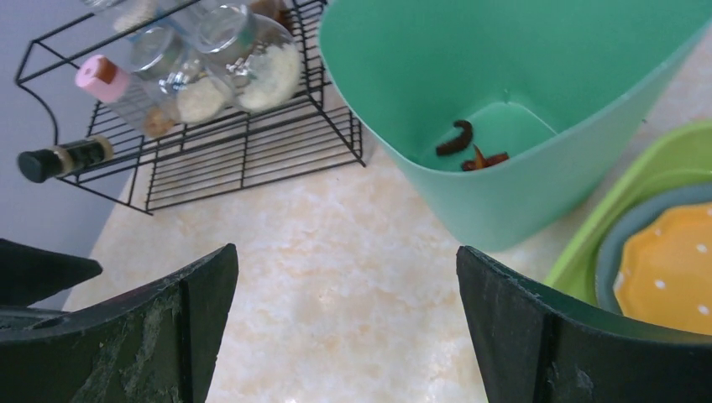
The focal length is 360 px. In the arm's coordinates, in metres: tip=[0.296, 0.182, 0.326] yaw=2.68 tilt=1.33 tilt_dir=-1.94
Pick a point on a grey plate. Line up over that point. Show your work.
Grey plate: at (690, 195)
Where the gripper would land: (452, 332)
Error right in the picture ≈ 0.248 m
Error up in the picture ≈ 0.113 m
Picture right, in the arm's axes = (cos(yaw), sin(yaw)) = (cos(2.68), sin(2.68)) = (-0.895, 0.445)
Picture up, in the arm's axes = (-sin(yaw), cos(yaw)) = (-0.445, -0.895)
Move = error right × picture right + error up × picture up = 0.248 × (-0.895, 0.445) + 0.113 × (-0.445, -0.895) = (-0.272, 0.009) m
New position = tip + move = (0.296, 0.182) + (-0.272, 0.009) = (0.024, 0.191) m
Distance to move = √((-0.272)² + 0.009²) = 0.272 m
Lined up before the move (within 0.02 m)? 0.272 ≥ 0.02, so no
